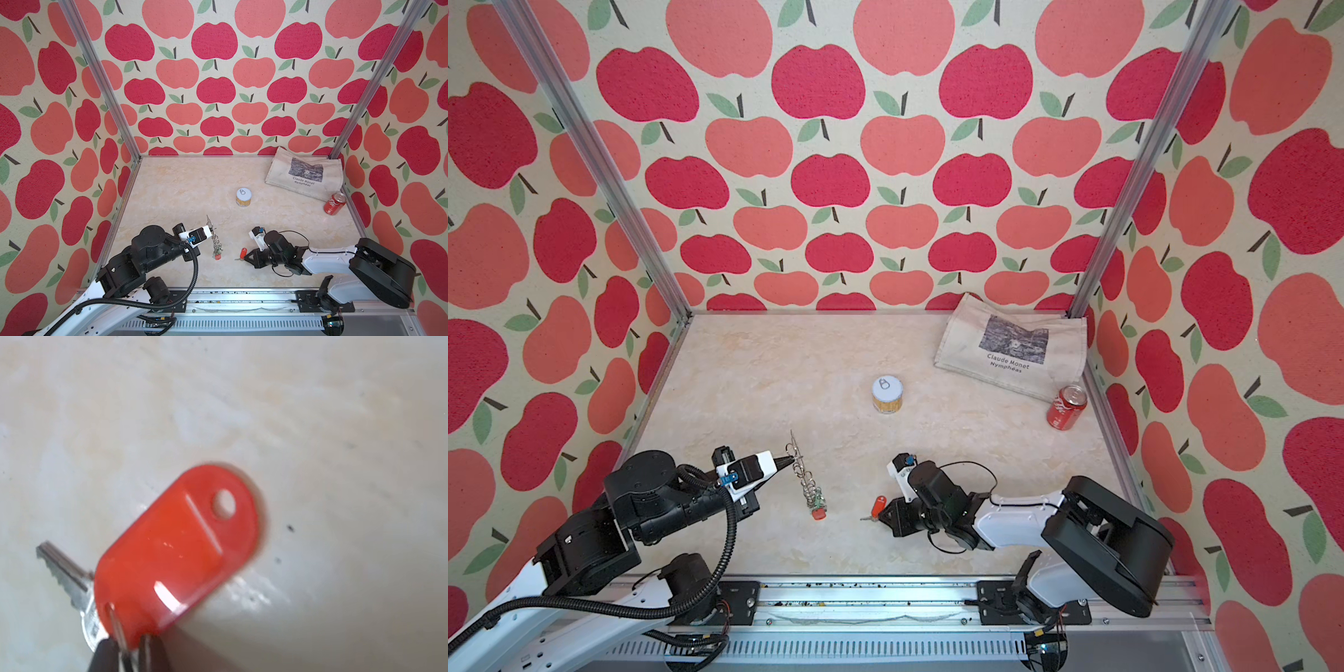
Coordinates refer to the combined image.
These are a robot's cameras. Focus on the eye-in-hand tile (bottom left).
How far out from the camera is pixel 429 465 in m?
0.079

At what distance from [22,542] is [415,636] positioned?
10.2 centimetres

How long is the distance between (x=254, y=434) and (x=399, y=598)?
0.117 ft

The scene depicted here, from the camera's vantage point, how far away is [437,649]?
82 millimetres

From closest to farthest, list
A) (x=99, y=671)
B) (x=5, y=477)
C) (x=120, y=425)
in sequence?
(x=99, y=671) < (x=120, y=425) < (x=5, y=477)

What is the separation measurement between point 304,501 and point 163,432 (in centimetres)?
3.5

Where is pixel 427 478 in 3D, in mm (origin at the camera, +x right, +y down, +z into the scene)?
(32, -5, 79)

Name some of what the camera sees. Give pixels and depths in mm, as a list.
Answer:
- red tag [175, 547]: 97 mm

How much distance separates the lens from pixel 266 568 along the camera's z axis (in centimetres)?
9.2

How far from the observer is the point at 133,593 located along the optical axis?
10.3 centimetres

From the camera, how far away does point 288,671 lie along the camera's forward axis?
93 mm

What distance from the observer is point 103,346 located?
10.6cm

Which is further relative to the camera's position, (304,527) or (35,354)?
(35,354)

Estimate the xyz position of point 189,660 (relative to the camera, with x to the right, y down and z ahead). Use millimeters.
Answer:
(-9, 31, 102)

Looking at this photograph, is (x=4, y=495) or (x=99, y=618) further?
(x=4, y=495)

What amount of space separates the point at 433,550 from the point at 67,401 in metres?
0.090

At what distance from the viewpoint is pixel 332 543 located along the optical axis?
87mm

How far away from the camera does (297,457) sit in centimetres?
8.8
